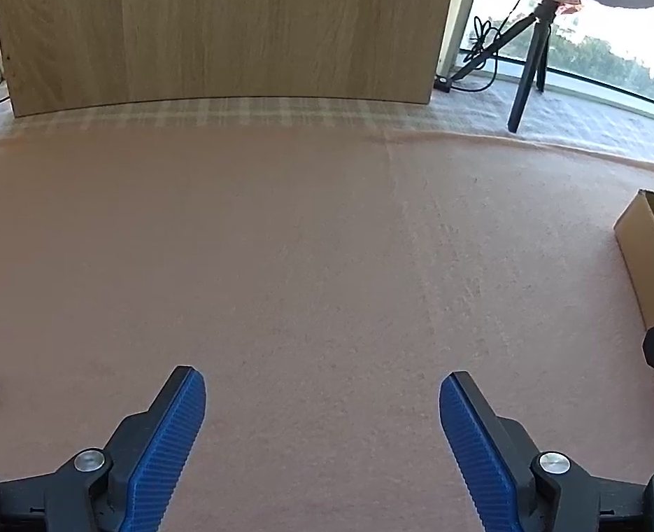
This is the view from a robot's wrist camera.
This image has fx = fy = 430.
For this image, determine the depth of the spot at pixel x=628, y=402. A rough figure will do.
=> 305mm.
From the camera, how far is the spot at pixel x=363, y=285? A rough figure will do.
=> 352mm.
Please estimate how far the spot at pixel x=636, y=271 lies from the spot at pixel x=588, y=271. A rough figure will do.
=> 66mm.
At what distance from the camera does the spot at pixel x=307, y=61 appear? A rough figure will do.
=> 483mm.
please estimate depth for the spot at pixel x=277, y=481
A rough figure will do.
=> 250mm.
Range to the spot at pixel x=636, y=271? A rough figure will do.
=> 385mm.
